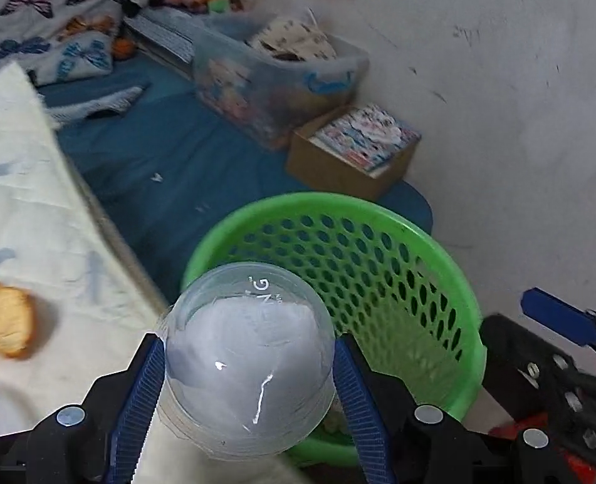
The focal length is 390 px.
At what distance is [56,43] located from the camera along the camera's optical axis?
1.031 m

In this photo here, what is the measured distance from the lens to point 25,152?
309mm

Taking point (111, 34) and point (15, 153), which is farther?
point (111, 34)

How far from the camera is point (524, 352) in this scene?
15.0 centimetres

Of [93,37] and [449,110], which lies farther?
[93,37]

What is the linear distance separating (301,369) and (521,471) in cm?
8.3

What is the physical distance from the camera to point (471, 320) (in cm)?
33.1

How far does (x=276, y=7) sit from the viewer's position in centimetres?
105.0

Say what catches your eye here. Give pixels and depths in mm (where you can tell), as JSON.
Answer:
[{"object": "clear dome lid", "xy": [250, 370]}, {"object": "green basket", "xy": [429, 270], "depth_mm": 391}]

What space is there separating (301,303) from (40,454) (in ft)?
0.332

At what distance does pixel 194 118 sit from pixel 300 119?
0.298 meters

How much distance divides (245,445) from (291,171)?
781mm

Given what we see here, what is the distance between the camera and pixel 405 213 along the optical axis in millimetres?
886

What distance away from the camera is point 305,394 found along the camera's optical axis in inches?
4.95

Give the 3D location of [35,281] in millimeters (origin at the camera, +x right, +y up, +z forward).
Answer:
(-180, -28, 222)

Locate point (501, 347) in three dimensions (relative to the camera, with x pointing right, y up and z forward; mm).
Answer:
(101, -50, 166)

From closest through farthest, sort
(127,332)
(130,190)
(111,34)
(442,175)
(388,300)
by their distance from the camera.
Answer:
(127,332) → (388,300) → (130,190) → (442,175) → (111,34)

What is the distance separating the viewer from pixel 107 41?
1.159 metres
